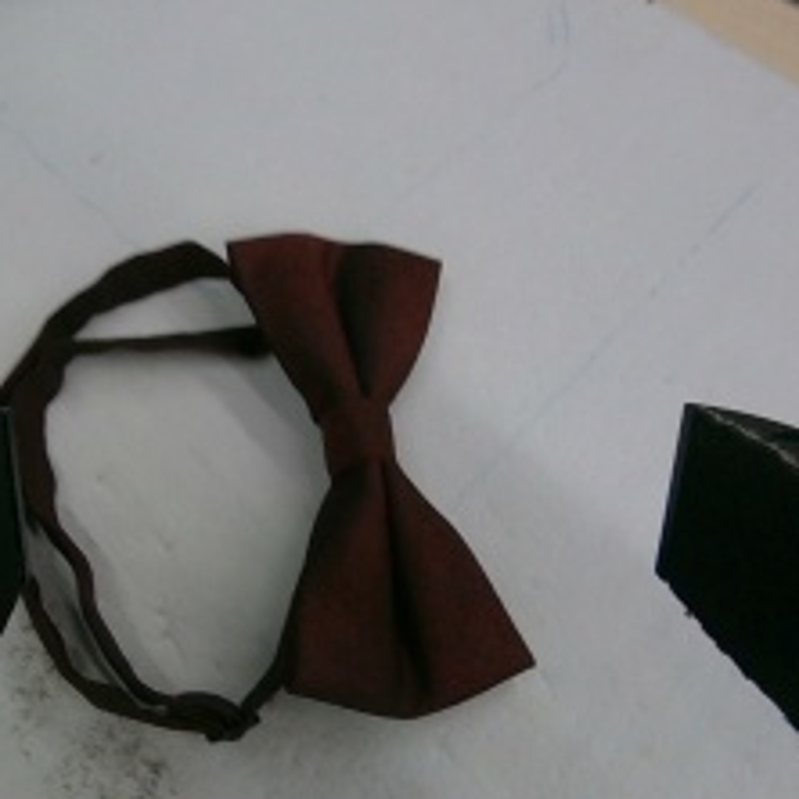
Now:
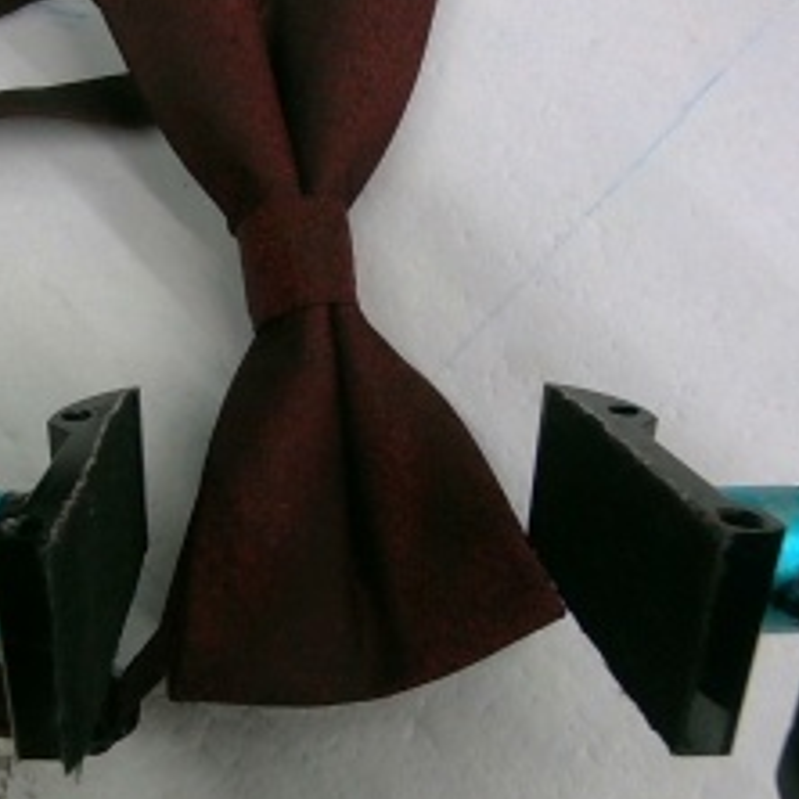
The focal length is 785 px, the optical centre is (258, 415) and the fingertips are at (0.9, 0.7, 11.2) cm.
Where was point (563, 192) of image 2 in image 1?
[520, 403]
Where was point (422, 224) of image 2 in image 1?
[434, 421]
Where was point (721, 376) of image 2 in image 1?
[627, 521]
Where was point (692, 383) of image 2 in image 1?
[609, 525]
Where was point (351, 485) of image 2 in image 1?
[397, 569]
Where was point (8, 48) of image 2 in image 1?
[172, 308]
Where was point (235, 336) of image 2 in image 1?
[316, 487]
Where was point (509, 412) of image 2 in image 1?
[493, 536]
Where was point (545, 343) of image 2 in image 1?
[513, 496]
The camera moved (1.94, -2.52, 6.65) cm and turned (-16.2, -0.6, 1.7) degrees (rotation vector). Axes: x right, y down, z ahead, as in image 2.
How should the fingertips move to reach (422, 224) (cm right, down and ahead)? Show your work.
Match in image 1: (434, 421)
Lens distortion: small
Corrected for the turn = (434, 421) rotated by (16.2, 0.6, -1.7) degrees = (447, 187)
Shift in y = 187 − 224 = -37 px
Pixels from centre = 187 − 415 = -228 px
Depth = (focal length × move down − pixels from centre × move ahead) ÷ shift = (785 × (-2.52) − (-228) × 6.65) ÷ (-37) = (-1978.2 − (-1516.2)) ÷ (-37) = -462 ÷ (-37) = 12.5 cm
Right of the camera = (x − centre x) × depth ÷ focal length = (422 − 258) × 12.5 ÷ 785 = 2.6 cm
Down from the camera = (y − centre y) × depth ÷ focal length = (224 − 415) × 12.5 ÷ 785 = -3.0 cm
From the fingertips = (right, down, depth) − fingertips = (2.6, -3.0, 12.5) − (0.9, 0.7, 11.2) = (1.7, -3.7, 1.3) cm
Would the fingertips close on that exact spot? no
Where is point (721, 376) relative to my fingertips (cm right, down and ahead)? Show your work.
Match in image 1: (627, 521)
Lens distortion: small
Corrected for the turn = (627, 521) rotated by (16.2, 0.6, -1.7) degrees = (638, 286)
Shift in y = 286 − 376 = -90 px
Pixels from centre = 286 − 415 = -129 px
Depth = (focal length × move down − pixels from centre × move ahead) ÷ shift = (785 × (-2.52) − (-129) × 6.65) ÷ (-90) = (-1978.2 − (-857.85)) ÷ (-90) = -1120.35 ÷ (-90) = 12.4 cm
Right of the camera = (x − centre x) × depth ÷ focal length = (721 − 258) × 12.4 ÷ 785 = 7.3 cm
Down from the camera = (y − centre y) × depth ÷ focal length = (376 − 415) × 12.4 ÷ 785 = -0.6 cm
From the fingertips = (right, down, depth) − fingertips = (7.3, -0.6, 12.4) − (0.9, 0.7, 11.2) = (6.4, -1.3, 1.2) cm
Would the fingertips close on that exact spot? no
